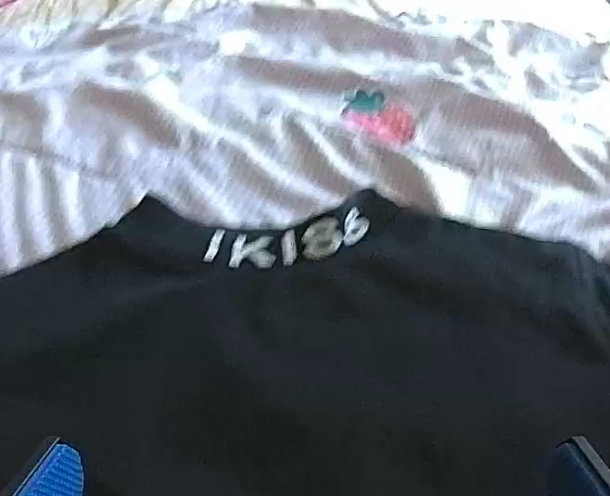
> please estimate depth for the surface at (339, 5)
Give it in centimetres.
The depth is 63.2 cm.
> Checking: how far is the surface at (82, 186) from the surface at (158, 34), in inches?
8.3 in
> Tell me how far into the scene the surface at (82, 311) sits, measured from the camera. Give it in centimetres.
Maybe 27.4 cm.
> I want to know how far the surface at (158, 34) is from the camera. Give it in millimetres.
489 mm.
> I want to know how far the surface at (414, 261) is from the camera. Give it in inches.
Around 12.3 in.
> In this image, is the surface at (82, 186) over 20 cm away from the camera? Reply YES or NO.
YES
